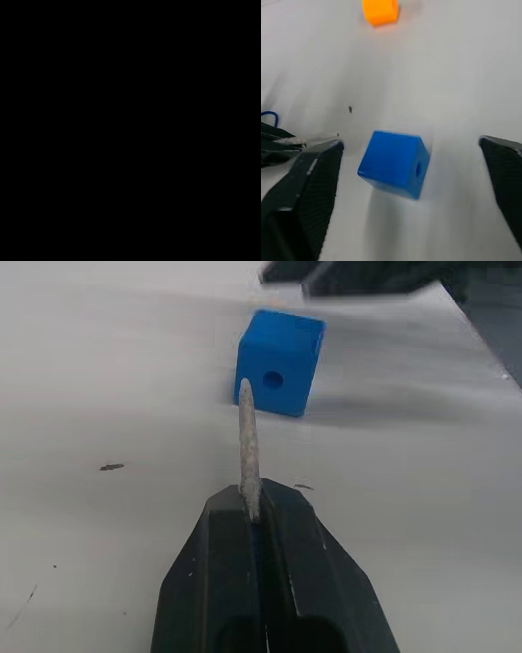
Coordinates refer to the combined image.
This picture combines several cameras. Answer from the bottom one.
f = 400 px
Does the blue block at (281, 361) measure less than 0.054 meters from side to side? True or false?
True.

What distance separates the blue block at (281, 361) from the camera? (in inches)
The blue block at (281, 361) sits about 5.5 inches away.

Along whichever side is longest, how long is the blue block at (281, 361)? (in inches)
Maybe 1.6 inches.

